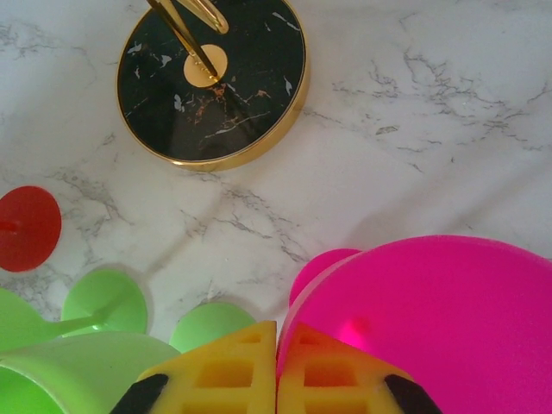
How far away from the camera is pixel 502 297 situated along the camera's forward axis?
0.312 ft

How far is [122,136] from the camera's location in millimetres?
285

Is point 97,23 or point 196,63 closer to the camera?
point 196,63

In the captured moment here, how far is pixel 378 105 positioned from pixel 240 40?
11.3 cm

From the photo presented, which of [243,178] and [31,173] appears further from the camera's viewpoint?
[31,173]

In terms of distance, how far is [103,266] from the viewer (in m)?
0.269

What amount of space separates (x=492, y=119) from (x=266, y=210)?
0.167 m

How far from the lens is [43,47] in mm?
319

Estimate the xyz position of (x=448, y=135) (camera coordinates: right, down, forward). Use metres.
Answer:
(0.118, -0.051, 0.231)

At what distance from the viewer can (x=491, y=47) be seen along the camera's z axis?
0.235 m

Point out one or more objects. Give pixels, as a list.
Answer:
- pink wine glass (431, 318)

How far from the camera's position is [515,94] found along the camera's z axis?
22.7cm

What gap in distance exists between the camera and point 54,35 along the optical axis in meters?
0.318

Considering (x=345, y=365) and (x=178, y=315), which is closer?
(x=345, y=365)

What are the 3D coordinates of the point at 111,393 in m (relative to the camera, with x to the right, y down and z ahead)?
(-0.045, 0.050, 0.092)

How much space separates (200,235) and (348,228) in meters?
0.109

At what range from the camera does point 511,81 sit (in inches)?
9.01

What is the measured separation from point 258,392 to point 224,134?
0.206 m
